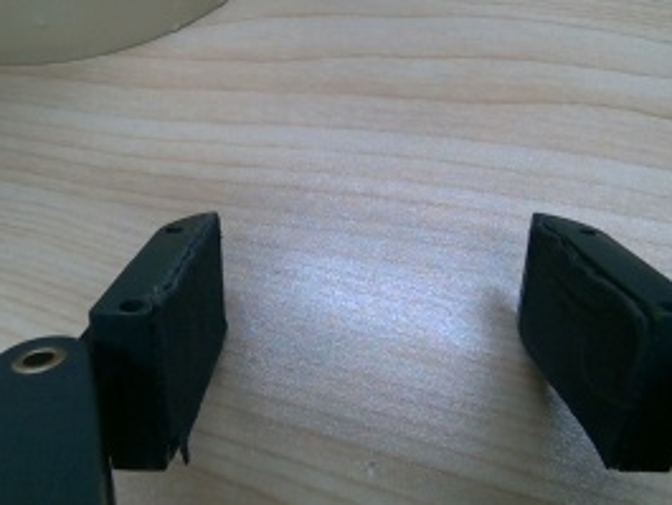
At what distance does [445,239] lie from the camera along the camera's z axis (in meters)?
0.116

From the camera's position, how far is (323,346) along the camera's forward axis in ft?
0.344

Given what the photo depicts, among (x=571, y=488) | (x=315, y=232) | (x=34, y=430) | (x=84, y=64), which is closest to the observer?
(x=34, y=430)

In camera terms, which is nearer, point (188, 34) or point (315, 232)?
point (315, 232)

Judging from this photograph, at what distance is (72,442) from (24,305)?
6.8cm

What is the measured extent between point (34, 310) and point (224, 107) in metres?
0.062

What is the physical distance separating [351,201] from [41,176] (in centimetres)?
7.0

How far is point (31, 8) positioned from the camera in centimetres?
12.3

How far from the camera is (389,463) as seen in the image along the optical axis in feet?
0.313

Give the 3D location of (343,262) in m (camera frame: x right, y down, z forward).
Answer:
(0.002, 0.002, 0.113)

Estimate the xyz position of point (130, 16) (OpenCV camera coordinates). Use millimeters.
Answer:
(-51, -58, 133)

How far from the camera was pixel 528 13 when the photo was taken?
0.149 meters

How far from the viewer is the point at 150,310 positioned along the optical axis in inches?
2.56

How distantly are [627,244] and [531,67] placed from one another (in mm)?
53

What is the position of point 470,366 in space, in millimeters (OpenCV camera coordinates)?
(25, 21, 104)

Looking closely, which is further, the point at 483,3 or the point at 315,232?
the point at 483,3

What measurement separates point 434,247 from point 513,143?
34 millimetres

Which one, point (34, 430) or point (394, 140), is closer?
point (34, 430)

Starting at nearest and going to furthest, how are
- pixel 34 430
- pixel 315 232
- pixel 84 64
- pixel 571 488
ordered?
pixel 34 430 → pixel 571 488 → pixel 315 232 → pixel 84 64

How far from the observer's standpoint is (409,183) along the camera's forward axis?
0.122 meters

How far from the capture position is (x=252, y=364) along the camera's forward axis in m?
0.103

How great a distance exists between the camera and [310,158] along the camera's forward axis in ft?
0.411

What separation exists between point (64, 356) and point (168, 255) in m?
0.021
